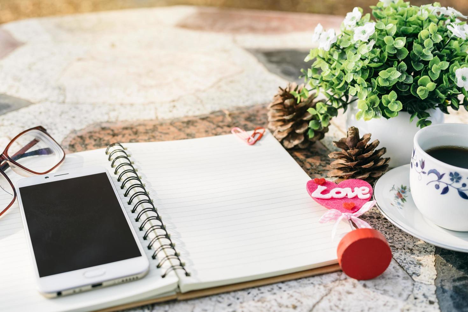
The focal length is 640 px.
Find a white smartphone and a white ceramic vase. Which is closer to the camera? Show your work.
White smartphone: at (78, 232), depth ≈ 48.1 cm
White ceramic vase: at (392, 133), depth ≈ 55.9 cm
Depths: 48.1 < 55.9
Closer: white smartphone
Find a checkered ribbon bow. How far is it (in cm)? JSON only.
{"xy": [347, 216], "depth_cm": 50.0}
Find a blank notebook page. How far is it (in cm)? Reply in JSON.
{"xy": [235, 209], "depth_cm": 52.4}
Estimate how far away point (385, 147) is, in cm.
56.1
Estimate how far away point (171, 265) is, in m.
0.460
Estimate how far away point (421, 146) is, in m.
0.499
